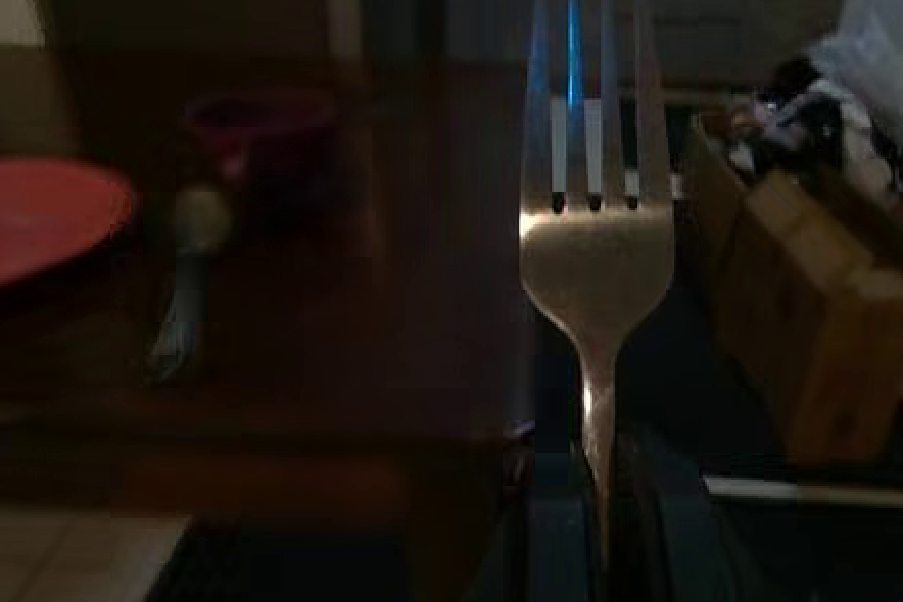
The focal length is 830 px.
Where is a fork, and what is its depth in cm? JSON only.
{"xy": [595, 252], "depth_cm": 12.1}
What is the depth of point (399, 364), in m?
0.395
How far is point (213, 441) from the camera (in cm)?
34.9
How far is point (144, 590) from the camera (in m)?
1.078
